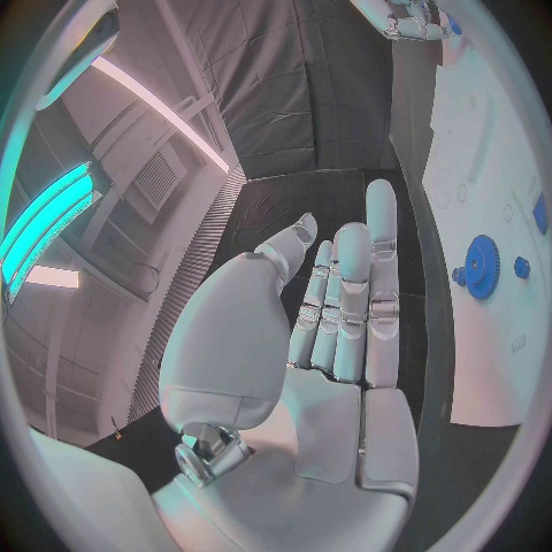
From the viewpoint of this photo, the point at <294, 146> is 41.2 inches away.
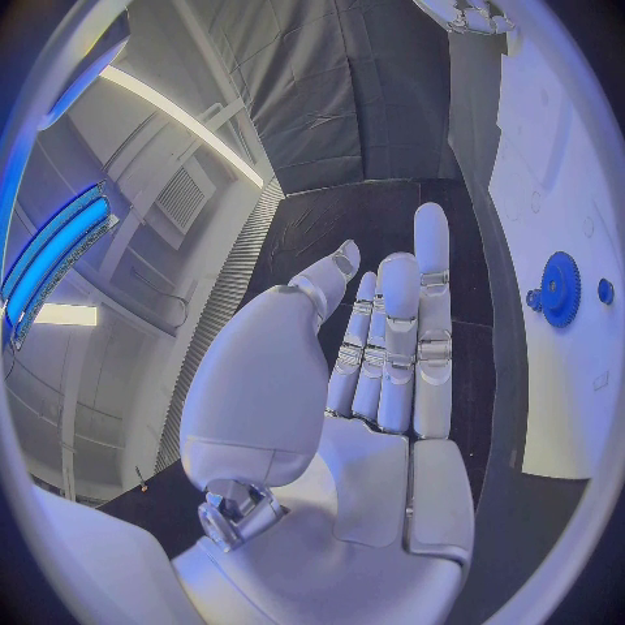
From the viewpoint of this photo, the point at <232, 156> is 54.3 inches away.
